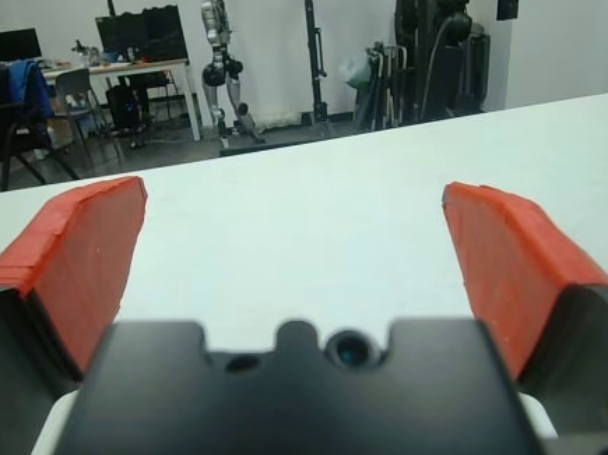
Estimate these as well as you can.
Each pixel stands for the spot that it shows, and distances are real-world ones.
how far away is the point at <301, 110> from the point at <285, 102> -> Straight line: 0.15 metres.
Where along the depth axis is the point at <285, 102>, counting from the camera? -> The point at <285, 102> sits about 3.67 metres away.
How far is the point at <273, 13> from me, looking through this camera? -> 3.37 metres.
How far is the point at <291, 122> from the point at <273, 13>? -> About 0.87 metres.
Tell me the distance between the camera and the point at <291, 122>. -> Approximately 3.72 metres.
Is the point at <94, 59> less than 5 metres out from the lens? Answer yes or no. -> Yes.
